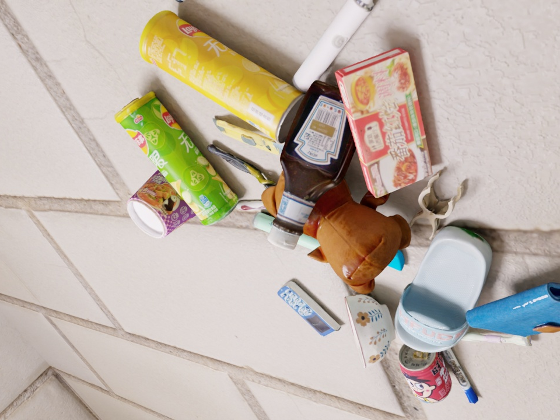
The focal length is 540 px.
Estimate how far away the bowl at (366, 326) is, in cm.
83.7
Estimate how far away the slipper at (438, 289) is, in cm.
72.1
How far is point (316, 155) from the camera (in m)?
0.603
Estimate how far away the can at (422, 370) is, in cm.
84.3
